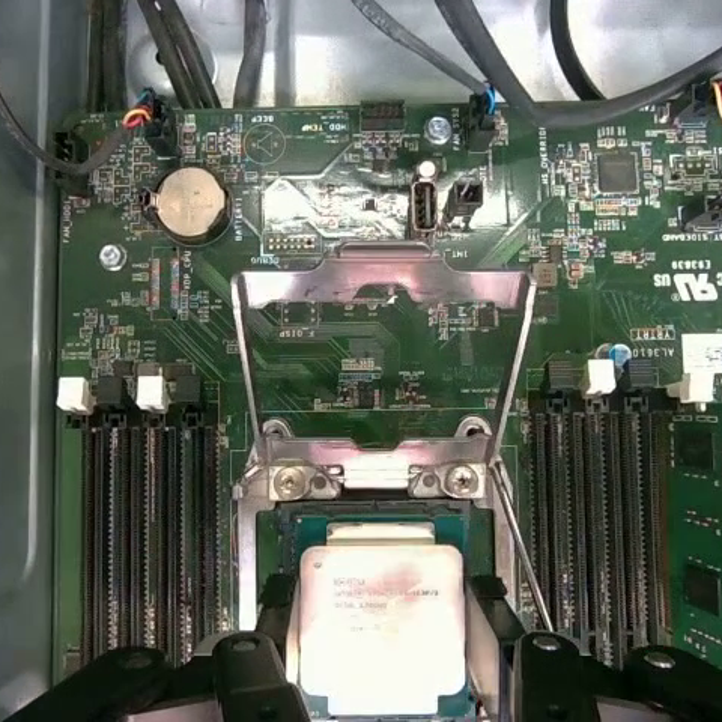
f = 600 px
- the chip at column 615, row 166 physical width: 11 millimetres.
